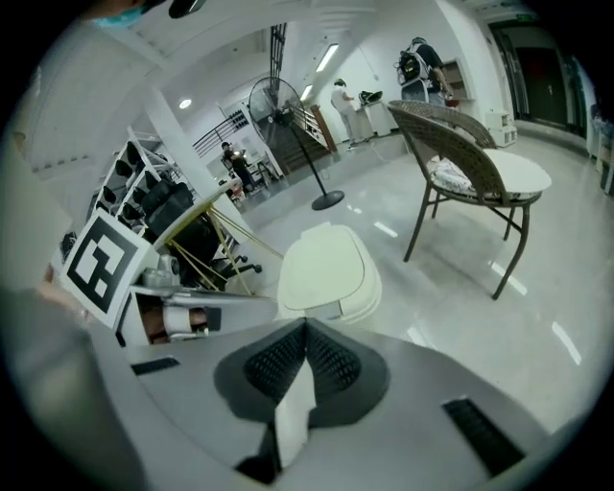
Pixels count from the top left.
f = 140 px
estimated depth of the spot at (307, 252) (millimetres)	373
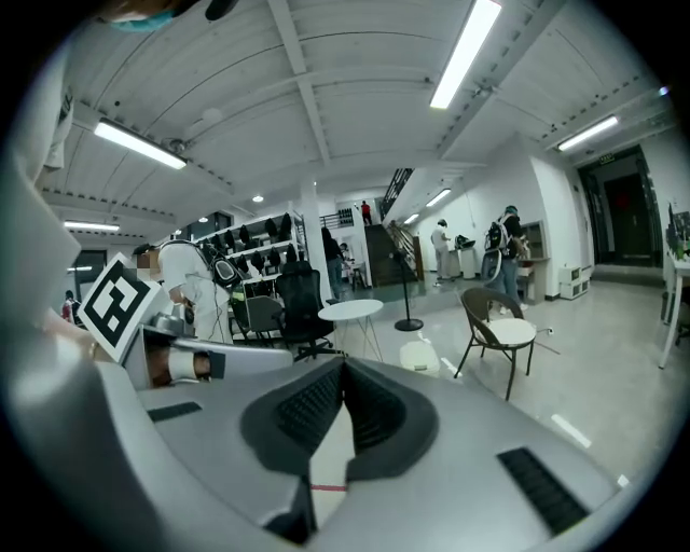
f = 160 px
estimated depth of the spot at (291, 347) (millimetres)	2064
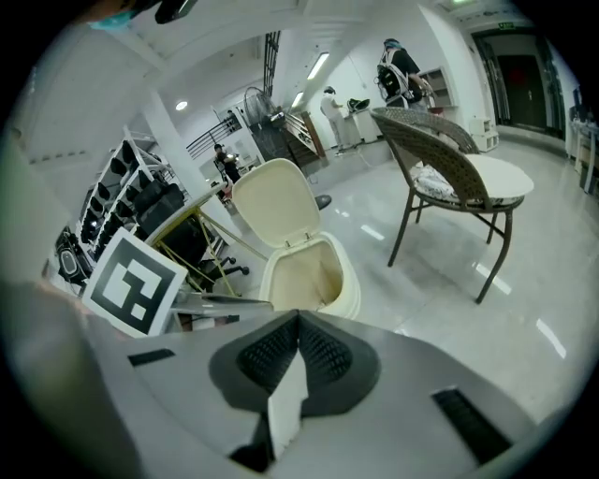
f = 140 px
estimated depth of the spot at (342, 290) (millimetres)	235
